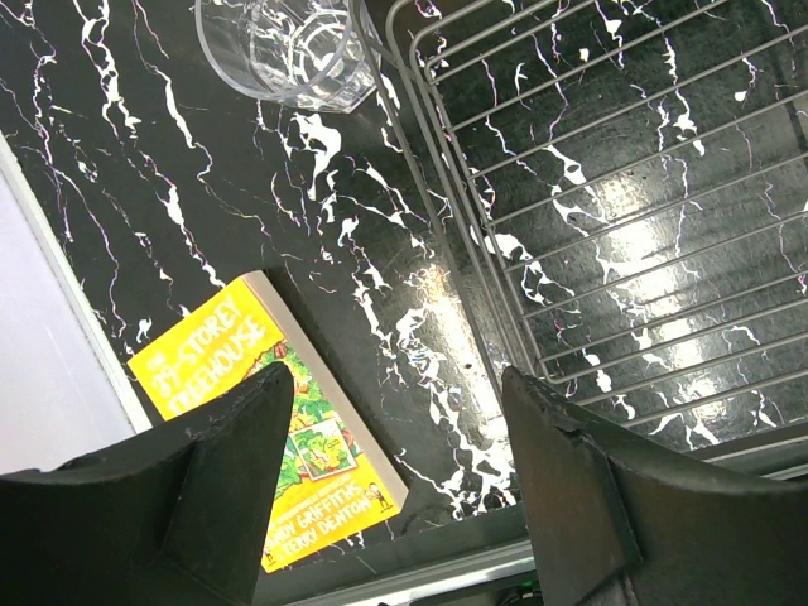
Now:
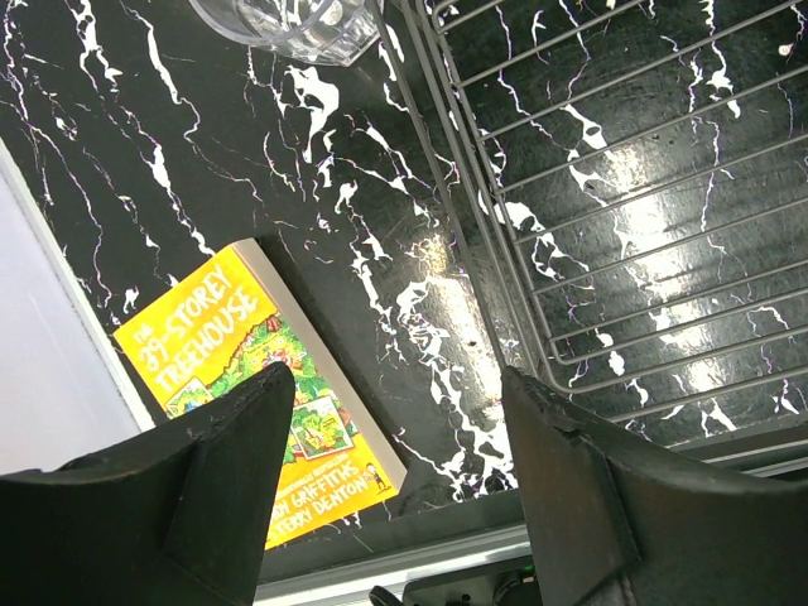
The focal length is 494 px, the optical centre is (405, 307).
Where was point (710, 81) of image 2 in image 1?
[676, 123]
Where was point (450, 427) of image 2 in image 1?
[448, 446]
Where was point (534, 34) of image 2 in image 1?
[517, 84]
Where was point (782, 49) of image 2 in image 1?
[737, 96]
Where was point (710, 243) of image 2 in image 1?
[684, 268]
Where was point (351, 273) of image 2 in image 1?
[353, 301]
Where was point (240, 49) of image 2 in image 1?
[250, 100]
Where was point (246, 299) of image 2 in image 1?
[255, 327]
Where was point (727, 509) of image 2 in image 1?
on the gripper
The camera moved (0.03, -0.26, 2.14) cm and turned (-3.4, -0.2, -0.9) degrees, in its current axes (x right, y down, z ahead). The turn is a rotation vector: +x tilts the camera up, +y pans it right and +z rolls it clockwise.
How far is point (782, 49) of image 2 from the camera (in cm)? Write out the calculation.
In image 1: (737, 96)
Lens distortion: small
With the camera's turn undone = (737, 96) rotated by (3.4, 0.2, 0.9) degrees = (752, 65)
Parallax in x = 752 − 782 = -30 px
Pixels from centre = 752 − 405 = 347 px
Depth = (focal length × move right − pixels from centre × move ahead) / parallax = (494 × 0.03 − 347 × 2.14) / (-30) = (14.82 − 742.58) / (-30) = -727.76 / (-30) = 24.3 cm
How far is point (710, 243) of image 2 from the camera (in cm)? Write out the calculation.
In image 1: (684, 268)
Lens distortion: small
With the camera's turn undone = (684, 268) rotated by (3.4, 0.2, 0.9) degrees = (689, 243)
Parallax in x = 689 − 710 = -21 px
Pixels from centre = 689 − 405 = 284 px
Depth = (focal length × move right − pixels from centre × move ahead) / parallax = (494 × 0.03 − 284 × 2.14) / (-21) = (14.82 − 607.76) / (-21) = -592.94 / (-21) = 28.2 cm
